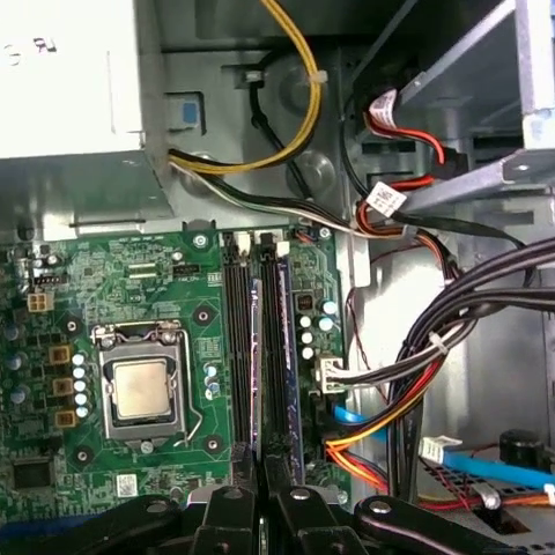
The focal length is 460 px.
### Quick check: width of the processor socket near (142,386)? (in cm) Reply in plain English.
To grasp the processor socket near (142,386), the gripper must open about 4.6 centimeters.

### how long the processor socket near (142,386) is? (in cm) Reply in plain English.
Judging from the image, the processor socket near (142,386) is about 6.6 centimeters long.

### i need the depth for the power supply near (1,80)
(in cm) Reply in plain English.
The depth of the power supply near (1,80) is 12.0 centimeters.

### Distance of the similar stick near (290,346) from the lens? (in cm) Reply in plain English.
Along the camera's viewing axis, the similar stick near (290,346) is 24.7 centimeters out.

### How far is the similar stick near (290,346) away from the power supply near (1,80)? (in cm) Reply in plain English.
distance from the similar stick near (290,346) to the power supply near (1,80) is roughly 18.0 centimeters

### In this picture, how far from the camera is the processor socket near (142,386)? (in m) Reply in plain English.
The processor socket near (142,386) is at a depth of 0.259 meters.

